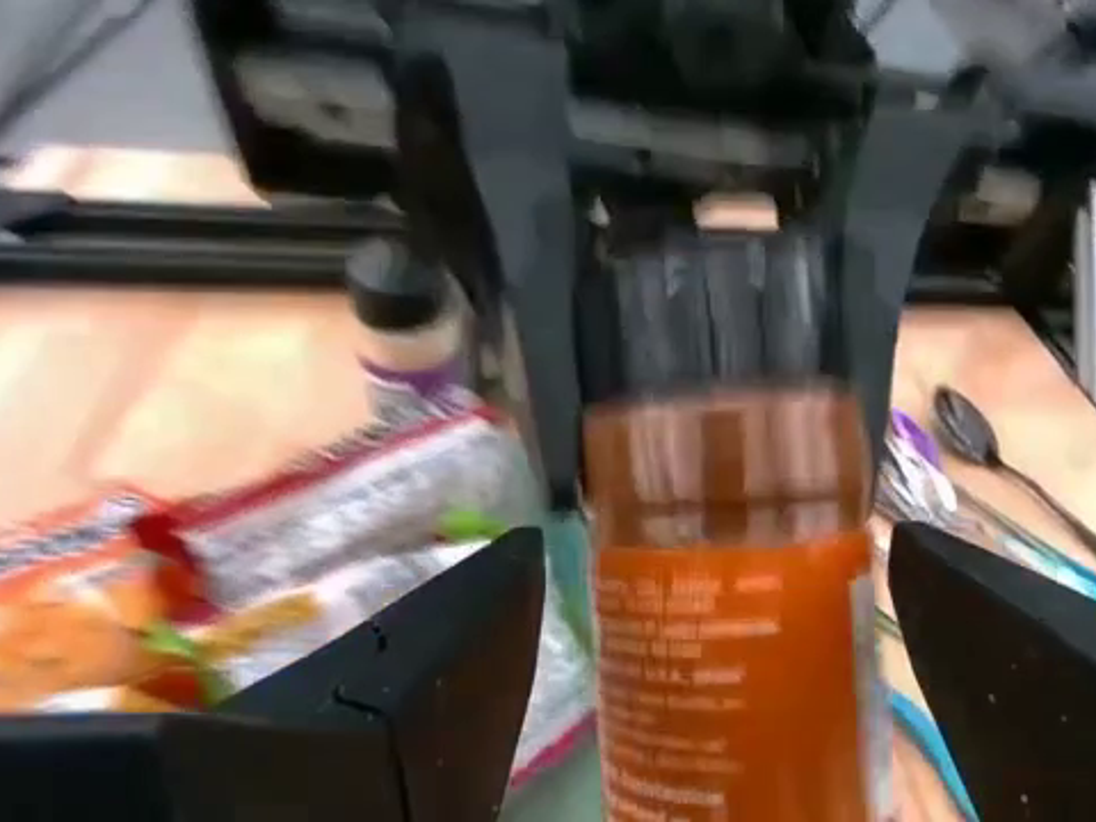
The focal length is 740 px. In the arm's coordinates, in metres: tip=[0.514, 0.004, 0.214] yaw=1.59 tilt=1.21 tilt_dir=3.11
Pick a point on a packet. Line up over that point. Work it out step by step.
Packet: pixel (30, 613)
Going straight down, the gripper lands at: (711, 547)
Offset right in the picture: about -0.174 m
Offset up in the picture: about 0.052 m, after correcting for the viewing angle (in raw pixels, the point is below the landing spot)
Picture right, in the arm's axes = (cos(yaw), sin(yaw)) = (cos(1.59), sin(1.59)) = (-0.019, 1.000)
Picture up, in the arm's axes = (-sin(yaw), cos(yaw)) = (-1.000, -0.019)
Move = offset right * picture right + offset up * picture up = -0.174 * (-0.019, 1.000) + 0.052 * (-1.000, -0.019) = (-0.049, -0.175) m
Target = tip + move = (0.514, 0.004) + (-0.049, -0.175) = (0.465, -0.171) m
Length of the move = sqrt((-0.049)^2 + (-0.175)^2) = 0.182 m
Already lined up (within 0.02 m)? 0.182 >= 0.02, so no
